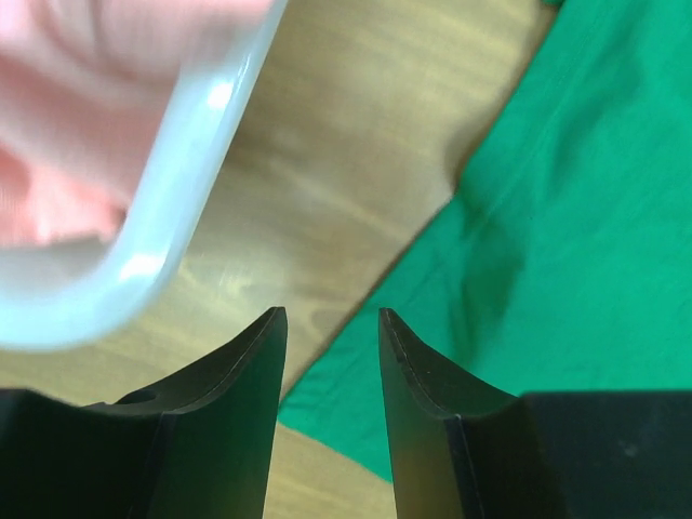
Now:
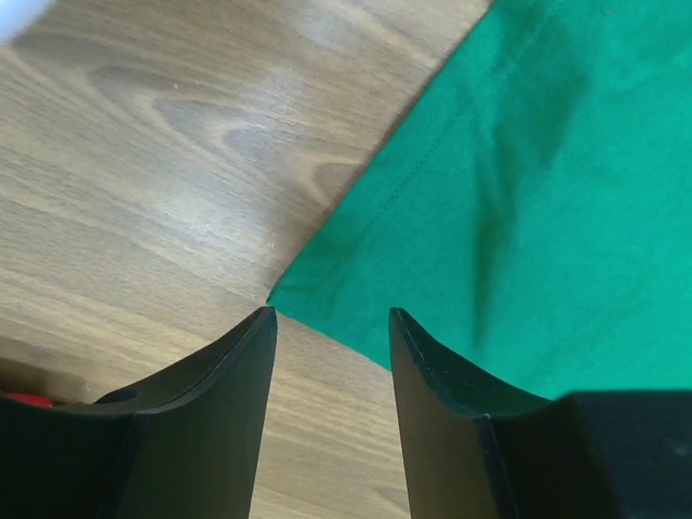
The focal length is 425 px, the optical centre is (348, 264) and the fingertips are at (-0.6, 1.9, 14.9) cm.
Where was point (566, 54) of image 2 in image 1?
[506, 241]
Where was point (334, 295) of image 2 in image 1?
[331, 411]
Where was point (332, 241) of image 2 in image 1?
[329, 367]
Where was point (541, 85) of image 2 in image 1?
[492, 258]
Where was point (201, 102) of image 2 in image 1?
[221, 265]
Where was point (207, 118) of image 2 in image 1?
[225, 277]
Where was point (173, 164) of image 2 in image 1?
[198, 310]
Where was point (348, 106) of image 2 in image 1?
[337, 268]
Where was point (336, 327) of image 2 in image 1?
[333, 438]
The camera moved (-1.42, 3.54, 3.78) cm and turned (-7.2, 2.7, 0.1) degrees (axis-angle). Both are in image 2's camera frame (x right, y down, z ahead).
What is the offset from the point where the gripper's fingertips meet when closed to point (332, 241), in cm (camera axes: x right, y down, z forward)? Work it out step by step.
In image 1: (329, 367)
Lens distortion: small
Without the rotation = (329, 367) rotated by (7.2, -2.7, -0.1) degrees = (310, 312)
Disparity in y = 312 - 241 = 71 px
Pixels from centre = 312 - 264 = 48 px
Depth = (focal length · move down - pixels from centre · move ahead) / disparity = (425 · 3.54 - 48 · 3.78) / 71 = (1504.5 - 181.44) / 71 = 1323.06 / 71 = 18.6 cm
Right of the camera = (x - centre x) · depth / focal length = (332 - 348) · 18.6 / 425 = -0.7 cm
Down from the camera = (y - centre y) · depth / focal length = (241 - 264) · 18.6 / 425 = -1.0 cm
Offset = (right, down, depth) - fingertips = (-0.7, -1.0, 18.6) - (-0.6, 1.9, 14.9) = (-0.1, -2.9, 3.7) cm
Between the fingers? no
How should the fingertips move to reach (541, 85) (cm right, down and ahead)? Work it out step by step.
In image 1: (492, 258)
Lens distortion: small
Without the rotation = (492, 258) rotated by (7.2, -2.7, -0.1) degrees = (471, 204)
Disparity in y = 204 - 85 = 119 px
Pixels from centre = 204 - 264 = -60 px
Depth = (focal length · move down - pixels from centre · move ahead) / disparity = (425 · 3.54 - (-60) · 3.78) / 119 = (1504.5 - (-226.8)) / 119 = 1731.3 / 119 = 14.5 cm
Right of the camera = (x - centre x) · depth / focal length = (541 - 348) · 14.5 / 425 = 6.6 cm
Down from the camera = (y - centre y) · depth / focal length = (85 - 264) · 14.5 / 425 = -6.1 cm
Offset = (right, down, depth) - fingertips = (6.6, -6.1, 14.5) - (-0.6, 1.9, 14.9) = (7.2, -8.0, -0.4) cm
Between the fingers? no
